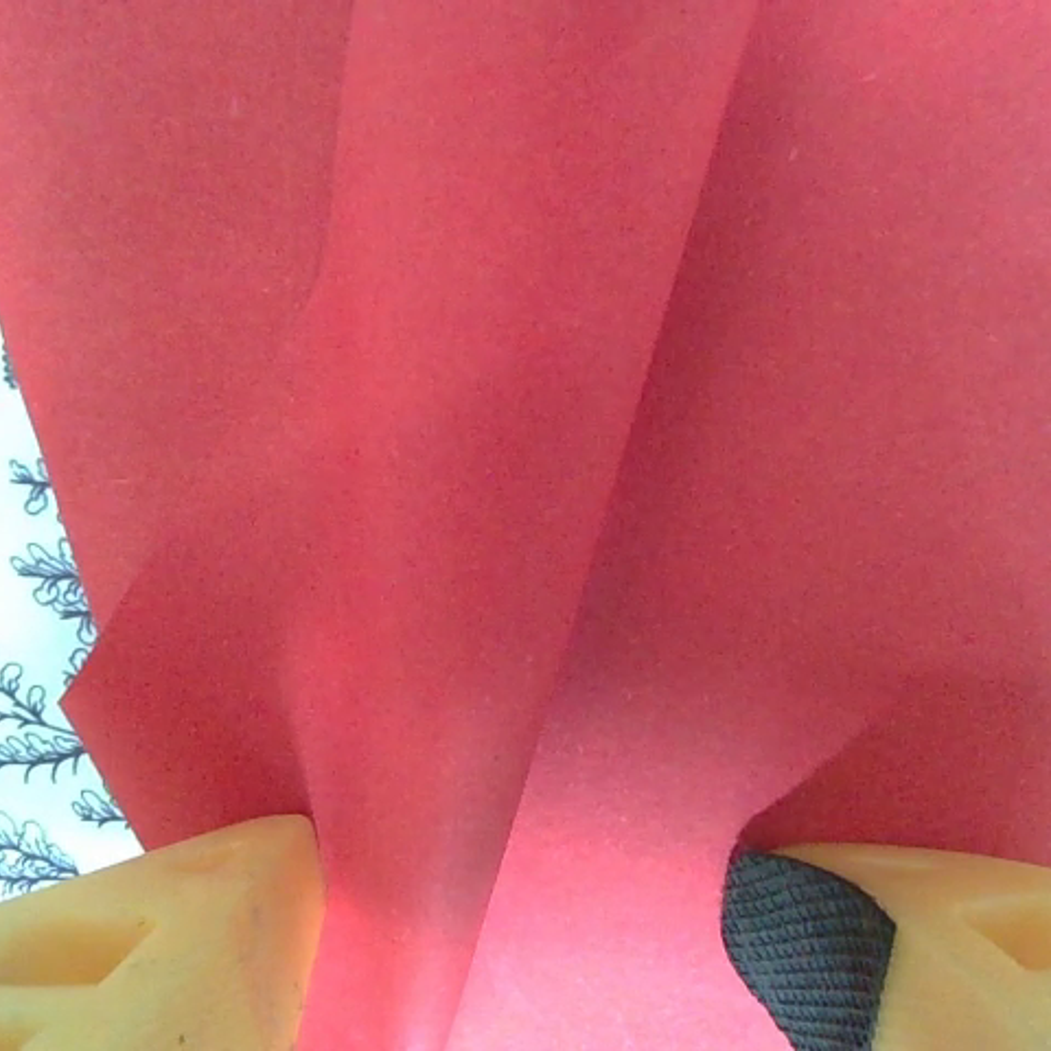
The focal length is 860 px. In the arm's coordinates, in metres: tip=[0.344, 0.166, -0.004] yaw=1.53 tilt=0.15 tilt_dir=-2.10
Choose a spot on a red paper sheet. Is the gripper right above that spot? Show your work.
Red paper sheet: pixel (614, 432)
Going straight down, the gripper lands at: (564, 850)
Error right in the picture ≈ 0.006 m
Error up in the picture ≈ 0.049 m
Picture right, in the arm's axes = (cos(yaw), sin(yaw)) = (cos(1.53), sin(1.53)) = (0.041, 0.999)
Picture up, in the arm's axes = (-sin(yaw), cos(yaw)) = (-0.999, 0.041)
Move = error right · picture right + error up · picture up = 0.006 · (0.041, 0.999) + 0.049 · (-0.999, 0.041) = (-0.049, 0.008) m
New position = tip + move = (0.344, 0.166) + (-0.049, 0.008) = (0.295, 0.174) m
Length of the move = √((-0.049)² + 0.008²) = 0.050 m
Lined up (within 0.02 m)? 0.050 ≥ 0.02, so no
